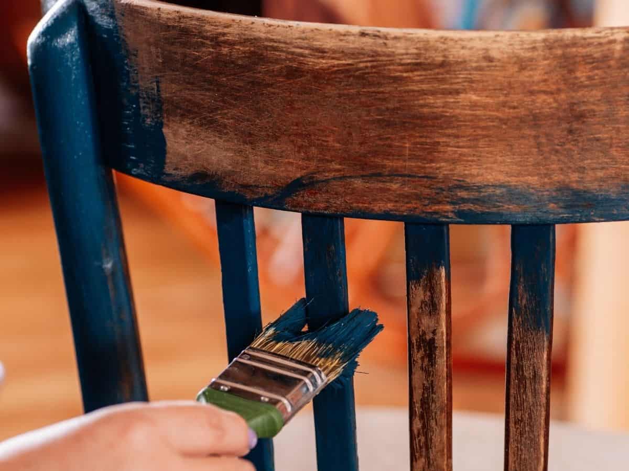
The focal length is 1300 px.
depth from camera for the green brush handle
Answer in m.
From the viewpoint of this photo, the green brush handle is 0.648 metres away.

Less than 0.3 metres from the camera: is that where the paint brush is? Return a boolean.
false

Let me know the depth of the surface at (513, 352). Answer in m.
The surface at (513, 352) is at a depth of 0.669 metres.

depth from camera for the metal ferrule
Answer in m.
The metal ferrule has a depth from the camera of 0.681 metres.

